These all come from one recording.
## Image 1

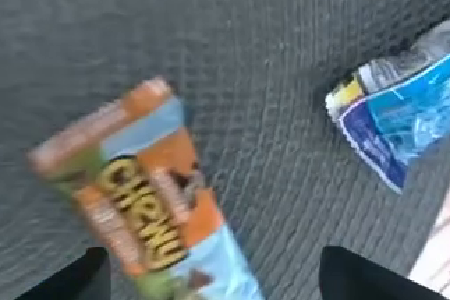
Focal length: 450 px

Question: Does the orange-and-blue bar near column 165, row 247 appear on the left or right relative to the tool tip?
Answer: left

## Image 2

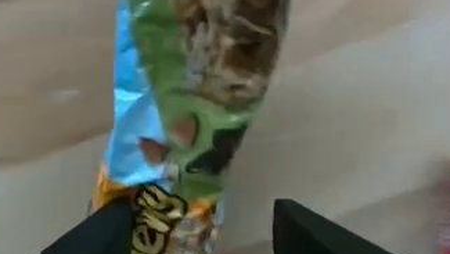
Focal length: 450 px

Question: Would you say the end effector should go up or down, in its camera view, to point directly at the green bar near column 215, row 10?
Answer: up

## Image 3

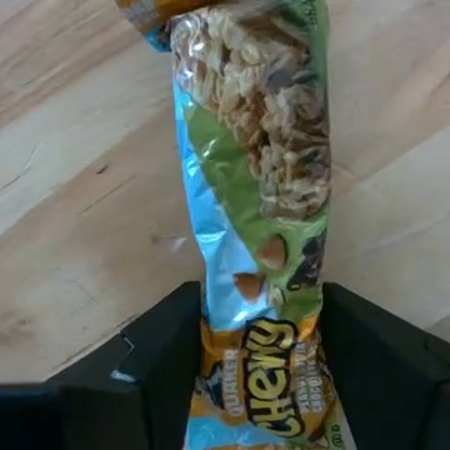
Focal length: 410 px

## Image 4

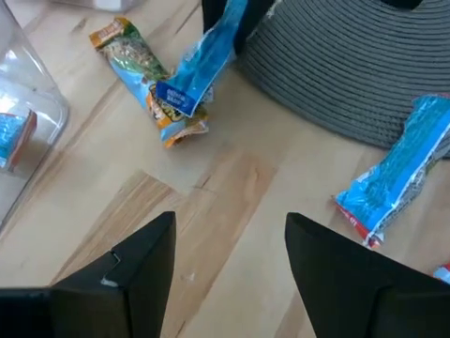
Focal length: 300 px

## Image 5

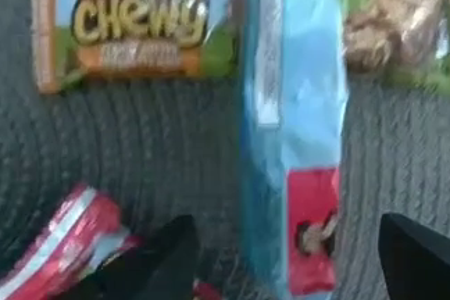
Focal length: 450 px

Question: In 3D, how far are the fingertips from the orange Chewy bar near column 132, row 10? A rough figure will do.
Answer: approx. 3 inches

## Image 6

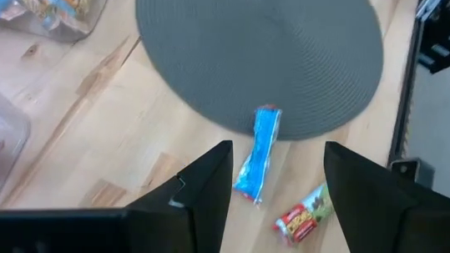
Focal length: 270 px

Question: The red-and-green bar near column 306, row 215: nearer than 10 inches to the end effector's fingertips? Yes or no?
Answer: yes

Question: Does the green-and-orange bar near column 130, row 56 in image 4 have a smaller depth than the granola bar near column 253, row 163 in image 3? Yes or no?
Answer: no

